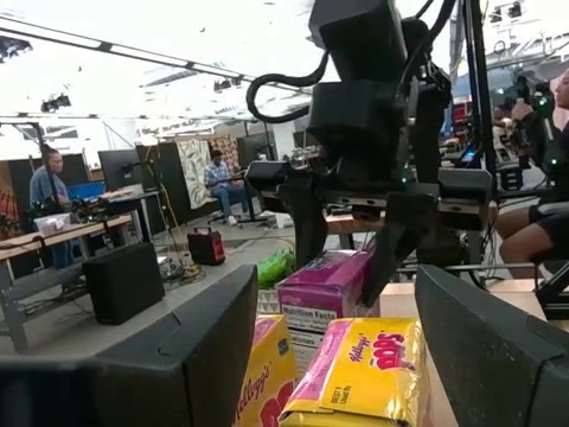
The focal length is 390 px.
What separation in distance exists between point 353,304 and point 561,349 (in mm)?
189

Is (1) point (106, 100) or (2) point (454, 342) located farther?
(1) point (106, 100)

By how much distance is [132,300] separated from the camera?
3658 mm

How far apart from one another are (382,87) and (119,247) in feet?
13.24

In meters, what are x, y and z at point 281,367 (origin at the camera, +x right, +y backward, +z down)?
(-0.001, -0.199, 0.080)

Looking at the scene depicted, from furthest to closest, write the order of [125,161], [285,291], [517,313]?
[125,161], [285,291], [517,313]

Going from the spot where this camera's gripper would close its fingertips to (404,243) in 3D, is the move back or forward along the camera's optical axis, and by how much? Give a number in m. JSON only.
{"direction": "forward", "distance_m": 0.163}

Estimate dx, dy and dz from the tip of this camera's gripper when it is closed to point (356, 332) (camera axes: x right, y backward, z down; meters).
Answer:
(0.013, -0.048, 0.029)

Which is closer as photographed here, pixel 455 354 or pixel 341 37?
pixel 455 354

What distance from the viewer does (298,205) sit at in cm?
29.1

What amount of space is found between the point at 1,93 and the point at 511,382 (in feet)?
19.52

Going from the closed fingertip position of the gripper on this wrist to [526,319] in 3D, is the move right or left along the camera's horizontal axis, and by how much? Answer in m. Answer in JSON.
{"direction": "right", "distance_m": 0.029}

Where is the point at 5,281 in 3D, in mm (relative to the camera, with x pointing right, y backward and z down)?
(-2286, -3258, 560)

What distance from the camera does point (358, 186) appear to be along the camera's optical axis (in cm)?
28.6

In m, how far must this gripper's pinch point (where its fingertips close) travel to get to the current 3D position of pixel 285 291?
0.14

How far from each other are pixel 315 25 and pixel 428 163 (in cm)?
43.4

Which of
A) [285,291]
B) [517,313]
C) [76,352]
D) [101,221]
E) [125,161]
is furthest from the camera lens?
[125,161]

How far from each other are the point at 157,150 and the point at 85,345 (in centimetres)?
294.2

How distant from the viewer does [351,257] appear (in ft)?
0.90

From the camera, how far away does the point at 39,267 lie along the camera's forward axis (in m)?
3.65

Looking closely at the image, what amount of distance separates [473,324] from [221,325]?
5.0cm

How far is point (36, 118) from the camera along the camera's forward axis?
5.01 m

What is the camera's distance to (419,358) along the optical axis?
0.14 meters

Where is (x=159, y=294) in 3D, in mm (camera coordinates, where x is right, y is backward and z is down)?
(-1243, -3903, 812)

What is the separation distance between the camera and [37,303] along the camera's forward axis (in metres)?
3.73

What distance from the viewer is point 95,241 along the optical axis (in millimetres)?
3877
